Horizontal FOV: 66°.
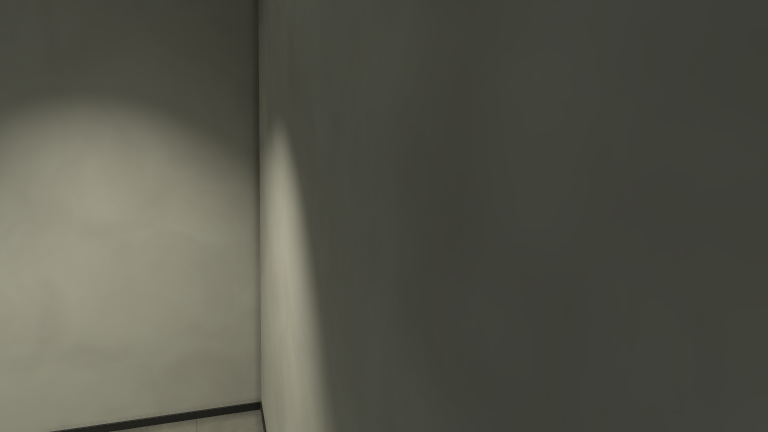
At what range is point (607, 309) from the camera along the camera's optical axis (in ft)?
1.342

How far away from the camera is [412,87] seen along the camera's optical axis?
74.7 centimetres

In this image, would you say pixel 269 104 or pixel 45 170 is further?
pixel 45 170

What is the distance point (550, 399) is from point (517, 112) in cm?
24.1

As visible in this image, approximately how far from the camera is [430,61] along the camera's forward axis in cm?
68.7

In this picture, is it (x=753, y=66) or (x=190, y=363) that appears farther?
(x=190, y=363)

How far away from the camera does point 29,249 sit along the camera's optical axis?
243.6 cm

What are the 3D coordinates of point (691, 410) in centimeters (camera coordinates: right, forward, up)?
(17.8, 34.3, -11.2)

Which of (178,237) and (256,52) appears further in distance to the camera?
(178,237)

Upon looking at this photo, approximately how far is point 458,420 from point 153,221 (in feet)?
7.121

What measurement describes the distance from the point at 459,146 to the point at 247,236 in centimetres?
219.7

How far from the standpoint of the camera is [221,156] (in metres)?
2.509

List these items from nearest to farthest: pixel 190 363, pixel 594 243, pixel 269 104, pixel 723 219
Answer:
pixel 723 219 < pixel 594 243 < pixel 269 104 < pixel 190 363

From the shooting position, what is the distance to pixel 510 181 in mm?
526

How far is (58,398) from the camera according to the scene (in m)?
2.762

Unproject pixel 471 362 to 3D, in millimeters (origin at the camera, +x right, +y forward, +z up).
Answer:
(92, 624, -154)

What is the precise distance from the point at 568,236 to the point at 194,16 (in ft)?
7.032

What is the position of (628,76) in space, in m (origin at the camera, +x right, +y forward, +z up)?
(0.156, 0.377, 0.089)

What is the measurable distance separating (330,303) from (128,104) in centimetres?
148.4

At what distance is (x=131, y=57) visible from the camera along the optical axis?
2.248 m

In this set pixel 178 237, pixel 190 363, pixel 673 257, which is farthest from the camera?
pixel 190 363

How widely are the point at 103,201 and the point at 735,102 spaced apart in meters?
2.522

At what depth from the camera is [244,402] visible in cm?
309.0
